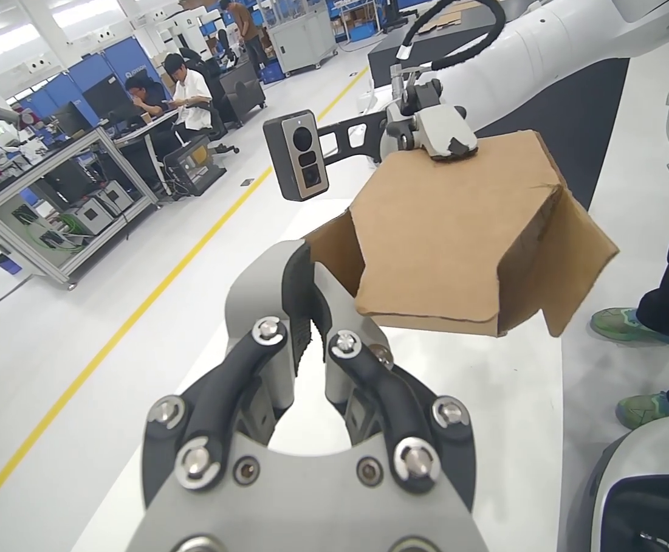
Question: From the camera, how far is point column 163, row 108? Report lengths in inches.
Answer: The estimated depth of point column 163, row 108 from the camera is 112.1 in.

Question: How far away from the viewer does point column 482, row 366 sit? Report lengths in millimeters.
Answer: The estimated depth of point column 482, row 366 from the camera is 424 mm.

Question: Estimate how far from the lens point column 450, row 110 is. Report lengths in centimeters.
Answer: From the viewpoint of this photo, point column 450, row 110 is 16.1 cm away.

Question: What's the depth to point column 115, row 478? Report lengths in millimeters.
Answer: The camera is separated from point column 115, row 478 by 1127 mm.

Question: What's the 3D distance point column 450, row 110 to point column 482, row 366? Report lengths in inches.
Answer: Going straight from point column 450, row 110 to point column 482, row 366 covers 14.6 in.

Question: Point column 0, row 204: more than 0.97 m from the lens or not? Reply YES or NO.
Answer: YES

